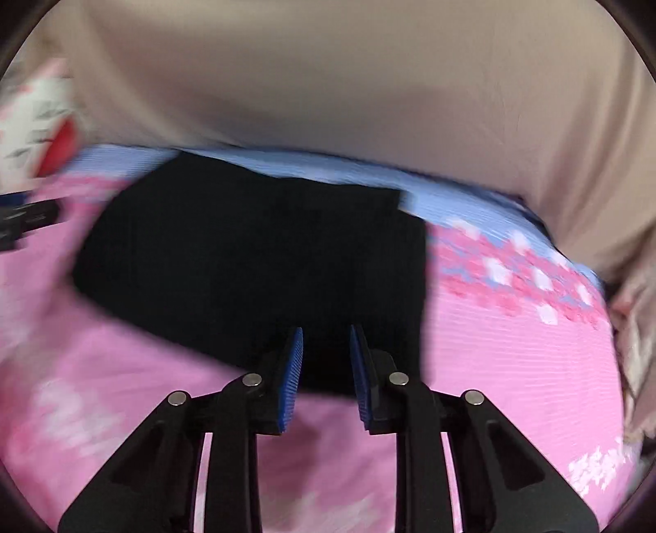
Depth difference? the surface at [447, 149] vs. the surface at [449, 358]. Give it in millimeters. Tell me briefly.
Just about 78 mm.
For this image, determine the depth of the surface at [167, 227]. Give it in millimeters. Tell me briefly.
About 153 mm from the camera.
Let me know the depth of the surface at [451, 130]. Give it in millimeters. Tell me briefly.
218 mm or so.
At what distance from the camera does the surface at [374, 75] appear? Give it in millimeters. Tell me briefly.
About 181 mm from the camera.
